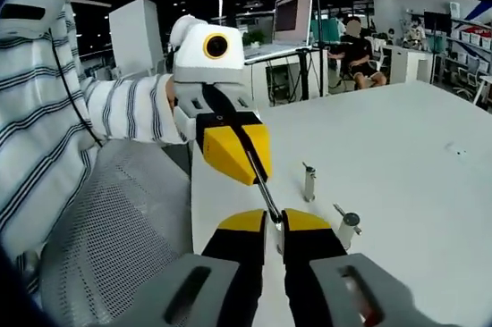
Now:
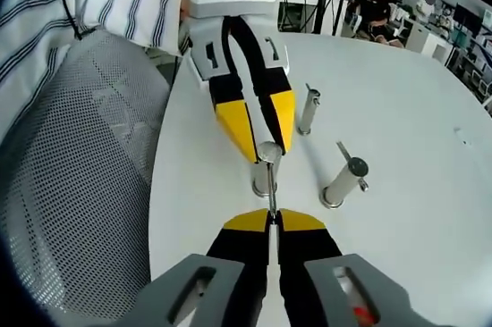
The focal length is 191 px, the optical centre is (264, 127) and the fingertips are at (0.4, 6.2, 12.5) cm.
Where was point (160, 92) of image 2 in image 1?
[183, 185]
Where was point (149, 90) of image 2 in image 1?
[173, 185]
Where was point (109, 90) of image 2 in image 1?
[139, 188]
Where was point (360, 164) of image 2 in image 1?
[353, 217]
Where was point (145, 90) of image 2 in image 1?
[169, 185]
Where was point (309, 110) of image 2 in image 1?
[309, 183]
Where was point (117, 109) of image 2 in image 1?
[149, 202]
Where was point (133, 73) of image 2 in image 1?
[156, 172]
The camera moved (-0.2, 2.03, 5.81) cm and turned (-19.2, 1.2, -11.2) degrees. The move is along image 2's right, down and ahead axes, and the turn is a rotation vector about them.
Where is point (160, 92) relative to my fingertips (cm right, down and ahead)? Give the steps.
In image 1: (183, 185)
Lens distortion: too large to triangulate
Estimated depth ≈ 27.7 cm
Right of the camera ≈ -17.1 cm
Down from the camera ≈ -5.7 cm
From the fingertips = (right, down, depth) - fingertips = (-17.1, -5.7, 27.7) - (0.4, 6.2, 12.5) = (-17.5, -11.9, 15.2) cm
Between the fingers? no
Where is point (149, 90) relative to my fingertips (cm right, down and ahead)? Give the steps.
In image 1: (173, 185)
Lens distortion: too large to triangulate
Estimated depth ≈ 25.4 cm
Right of the camera ≈ -17.8 cm
Down from the camera ≈ -5.7 cm
From the fingertips = (right, down, depth) - fingertips = (-17.8, -5.7, 25.4) - (0.4, 6.2, 12.5) = (-18.2, -11.9, 12.9) cm
Between the fingers? no
